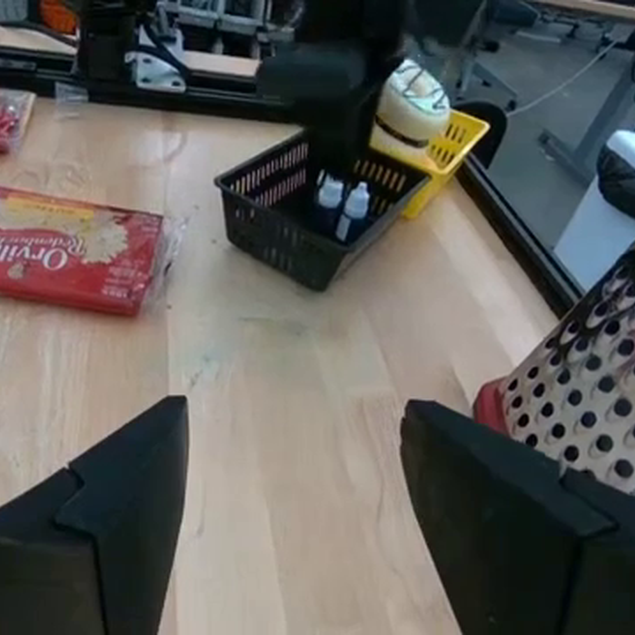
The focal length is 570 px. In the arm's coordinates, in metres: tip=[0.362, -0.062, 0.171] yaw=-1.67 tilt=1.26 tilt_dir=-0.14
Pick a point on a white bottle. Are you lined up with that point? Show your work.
White bottle: pixel (358, 201)
Going straight down, the gripper lands: below the picture
Error right in the picture ≈ 0.097 m
Error up in the picture ≈ 0.325 m
Picture right, in the arm's axes = (cos(yaw), sin(yaw)) = (cos(-1.67), sin(-1.67)) = (-0.099, -0.995)
Picture up, in the arm's axes = (-sin(yaw), cos(yaw)) = (0.995, -0.099)
Move = error right × picture right + error up × picture up = 0.097 × (-0.099, -0.995) + 0.325 × (0.995, -0.099) = (0.314, -0.129) m
New position = tip + move = (0.362, -0.062) + (0.314, -0.129) = (0.676, -0.191) m
Length of the move = √(0.314² + (-0.129)²) = 0.339 m
Lined up (within 0.02 m)? 0.339 ≥ 0.02, so no
